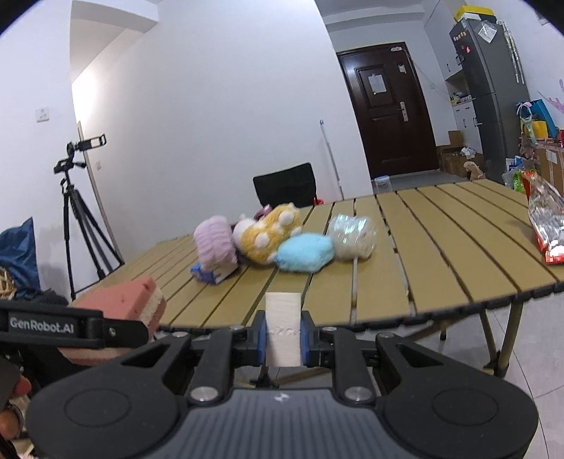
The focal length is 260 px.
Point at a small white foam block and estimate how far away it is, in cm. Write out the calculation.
Pixel: (282, 328)
Edge pixels: (282, 292), (284, 367)
Size in the image = √((284 − 282)² + (367 − 292)²) = 75 px
Real size ≈ 3.8 cm
Distance from the camera = focal length × real size ÷ size in the image = 260 × 3.8 ÷ 75 = 13.2 cm
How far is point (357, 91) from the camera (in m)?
3.340
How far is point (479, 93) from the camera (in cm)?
172.1
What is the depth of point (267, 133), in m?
1.792
